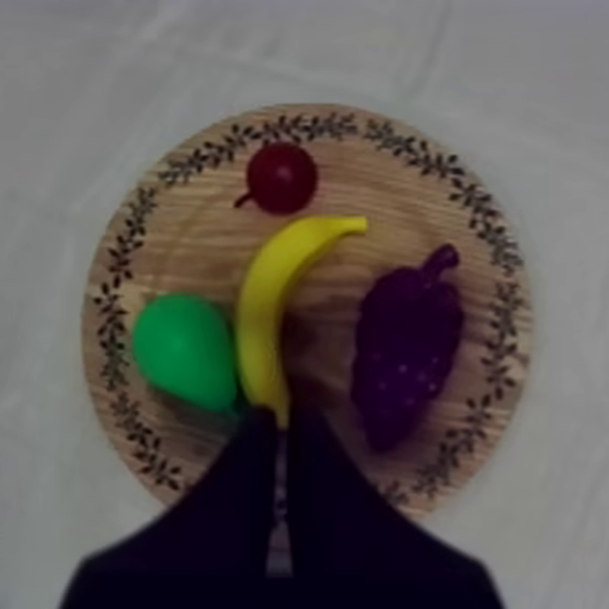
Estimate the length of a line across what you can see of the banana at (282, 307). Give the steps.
Actual span: about 12.4 cm
Endpoints: (247, 395), (320, 216)
Span in pixels = sqrt((320 - 247)^2 + (395 - 216)^2) = 193 px
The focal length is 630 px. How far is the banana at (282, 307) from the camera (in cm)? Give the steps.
Distance from the camera = focal length * actual span / span in pixels = 630 * 12.4 / 193 = 40.5 cm
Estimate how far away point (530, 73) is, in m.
0.44
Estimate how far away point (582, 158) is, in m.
0.43
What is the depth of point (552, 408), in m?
0.40
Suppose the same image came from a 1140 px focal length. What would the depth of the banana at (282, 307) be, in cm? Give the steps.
Distance from the camera = focal length * actual span / span in pixels = 1140 * 12.4 / 193 = 73.2 cm
